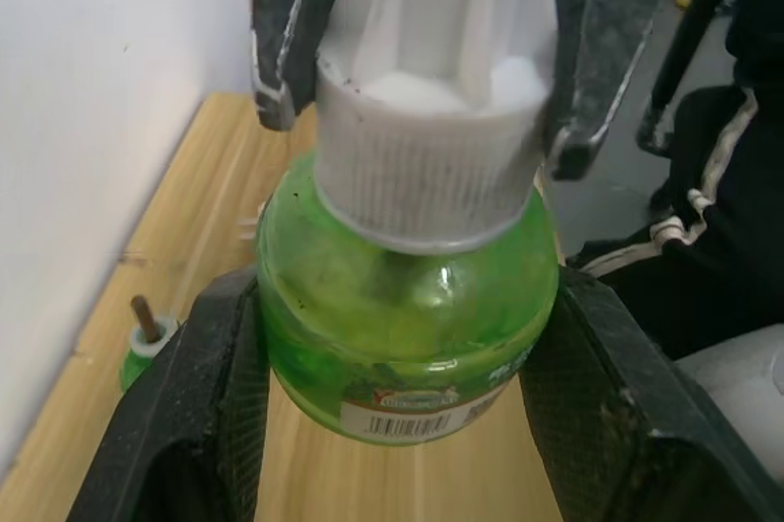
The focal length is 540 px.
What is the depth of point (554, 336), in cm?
7.4
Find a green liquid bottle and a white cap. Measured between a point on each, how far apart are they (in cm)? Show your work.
Green liquid bottle: pixel (395, 347), depth ≈ 6.4 cm
White cap: pixel (437, 52), depth ≈ 5.1 cm
Gap across the image ≈ 3.1 cm
Depth gap = 6.4 − 5.1 = 1.3 cm
Total distance = √(gap across the image² + depth gap²) = √(3.1² + 1.3²) = 3.4 cm
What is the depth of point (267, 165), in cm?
40.5
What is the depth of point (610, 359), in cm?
6.2
